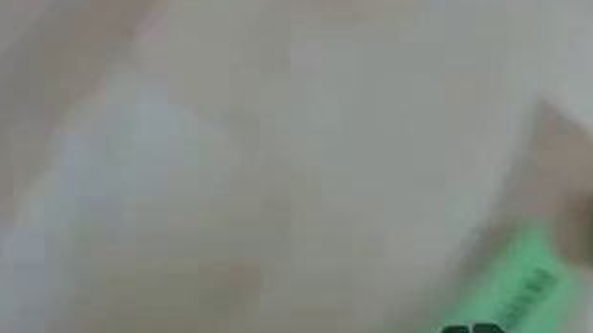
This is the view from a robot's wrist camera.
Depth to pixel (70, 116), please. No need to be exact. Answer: 12 cm
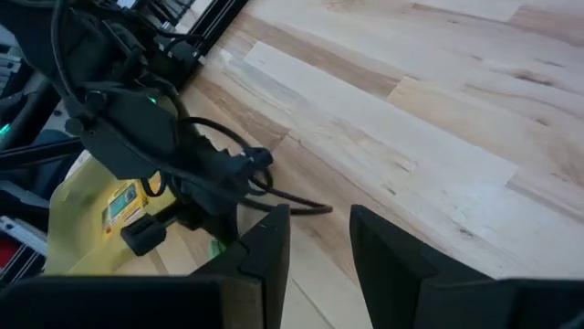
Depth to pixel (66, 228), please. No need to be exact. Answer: 50 cm
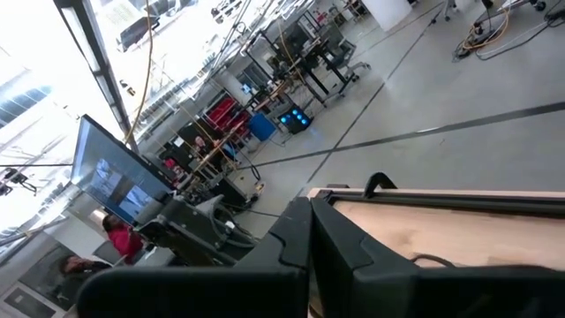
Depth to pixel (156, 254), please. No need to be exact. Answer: 128 cm
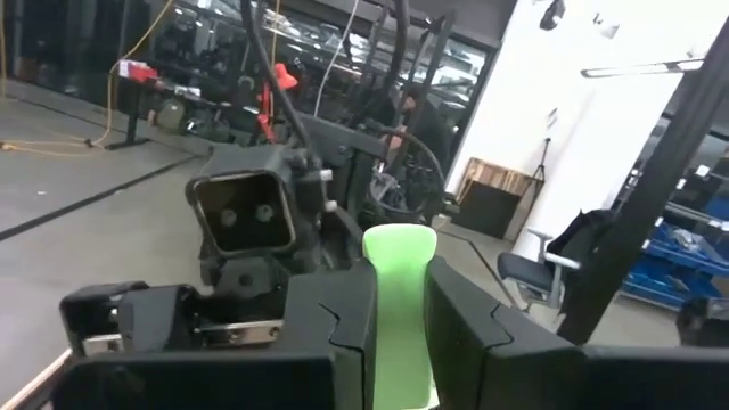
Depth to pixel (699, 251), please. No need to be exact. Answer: 431 cm
